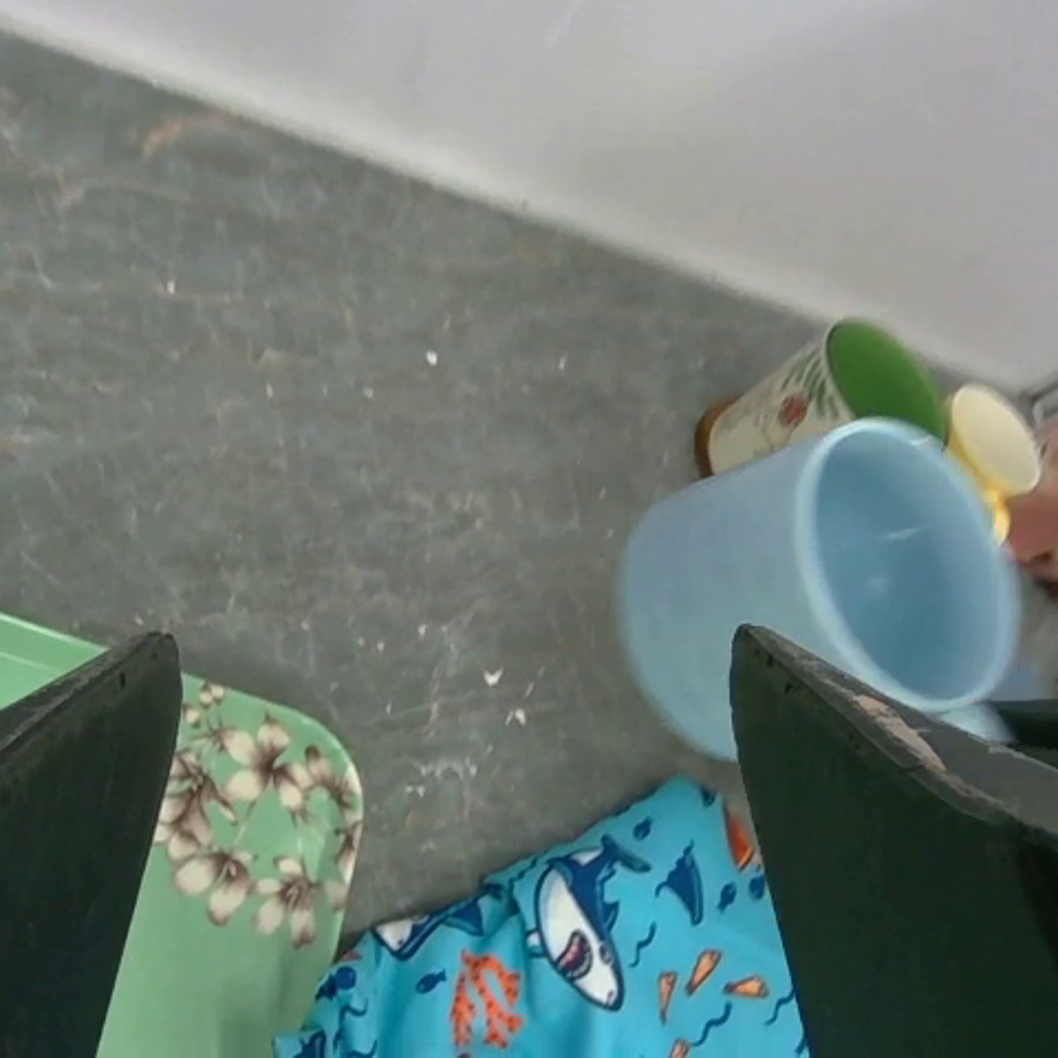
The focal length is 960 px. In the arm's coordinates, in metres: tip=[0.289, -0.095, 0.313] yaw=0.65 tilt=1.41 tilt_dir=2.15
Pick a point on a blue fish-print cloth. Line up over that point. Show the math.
Blue fish-print cloth: pixel (607, 953)
Spot straight below the gripper: (141, 905)
Gap right in the picture ~ 0.194 m
Gap up in the picture ~ -0.014 m
Picture right, in the arm's axes = (cos(yaw), sin(yaw)) = (cos(0.65), sin(0.65)) = (0.796, 0.605)
Picture up, in the arm's axes = (-sin(yaw), cos(yaw)) = (-0.605, 0.796)
Move = gap right * picture right + gap up * picture up = 0.194 * (0.796, 0.605) + (-0.014) * (-0.605, 0.796) = (0.163, 0.106) m
Target = tip + move = (0.289, -0.095) + (0.163, 0.106) = (0.452, 0.011) m
Distance to move = sqrt(0.163**2 + 0.106**2) = 0.194 m
Lined up to begin with (within 0.02 m)? 0.194 >= 0.02, so no
